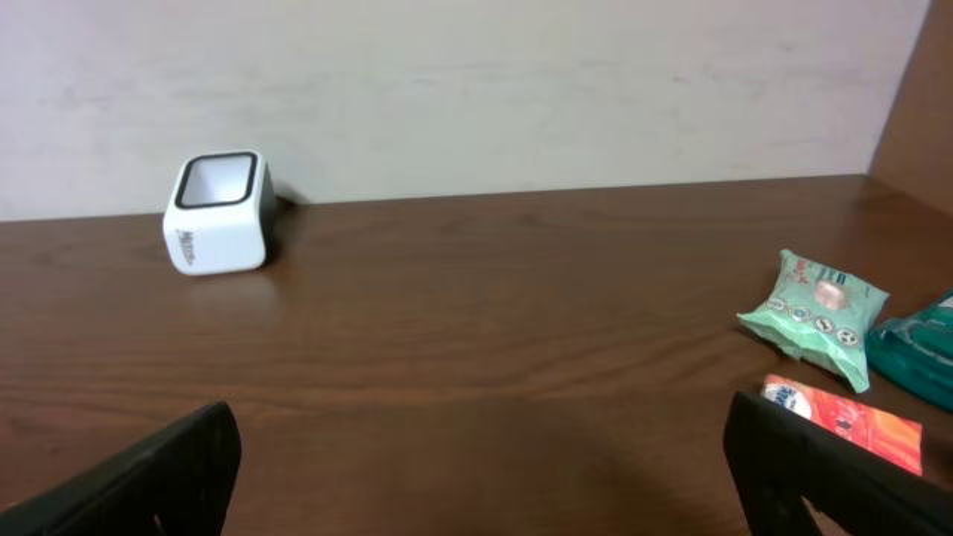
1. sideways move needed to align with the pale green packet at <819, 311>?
Right by 9.6 inches.
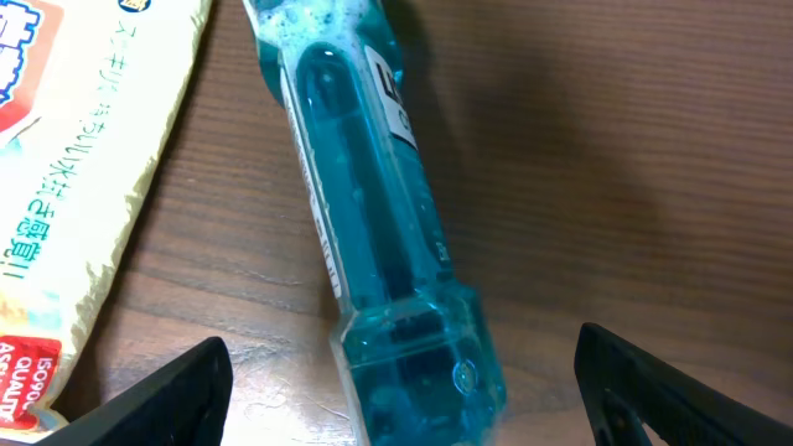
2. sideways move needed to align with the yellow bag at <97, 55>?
Left by 4.0 inches.
